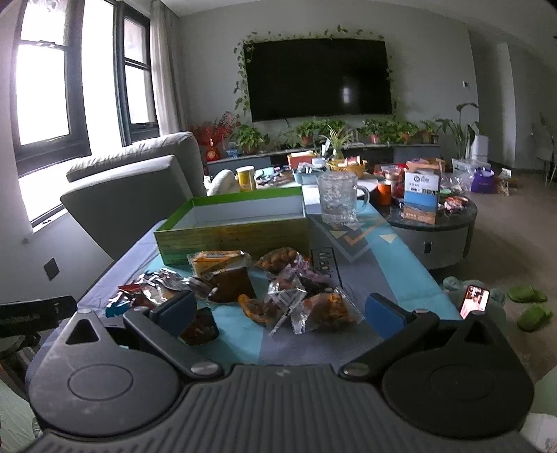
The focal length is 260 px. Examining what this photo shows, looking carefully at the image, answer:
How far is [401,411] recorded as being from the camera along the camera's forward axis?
39 mm

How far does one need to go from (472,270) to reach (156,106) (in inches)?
112.41

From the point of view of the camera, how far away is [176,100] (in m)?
2.256

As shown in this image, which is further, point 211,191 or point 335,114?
point 335,114

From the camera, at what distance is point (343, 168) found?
1.196 m

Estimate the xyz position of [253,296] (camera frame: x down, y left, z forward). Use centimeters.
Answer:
(8.6, 3.8, 33.8)

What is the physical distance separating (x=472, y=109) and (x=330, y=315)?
3.676 meters

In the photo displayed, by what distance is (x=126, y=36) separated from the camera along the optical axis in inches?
60.89

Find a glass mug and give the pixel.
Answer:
(339, 198)

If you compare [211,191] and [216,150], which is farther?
[216,150]

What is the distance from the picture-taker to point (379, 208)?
1075mm

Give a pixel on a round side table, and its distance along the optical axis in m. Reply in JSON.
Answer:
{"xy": [434, 223], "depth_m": 0.864}

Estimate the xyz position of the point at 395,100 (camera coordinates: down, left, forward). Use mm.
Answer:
(-1496, -1290, 2465)

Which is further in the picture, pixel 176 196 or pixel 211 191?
pixel 211 191

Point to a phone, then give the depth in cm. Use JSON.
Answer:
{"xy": [474, 301], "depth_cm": 54.4}

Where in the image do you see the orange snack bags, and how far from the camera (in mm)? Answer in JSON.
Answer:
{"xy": [327, 309], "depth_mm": 263}

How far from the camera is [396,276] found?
339mm

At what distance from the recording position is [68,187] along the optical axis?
0.728m

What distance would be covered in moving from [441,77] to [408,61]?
0.505 meters

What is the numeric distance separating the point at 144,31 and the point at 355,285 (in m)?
2.994

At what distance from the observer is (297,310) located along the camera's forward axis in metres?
0.264
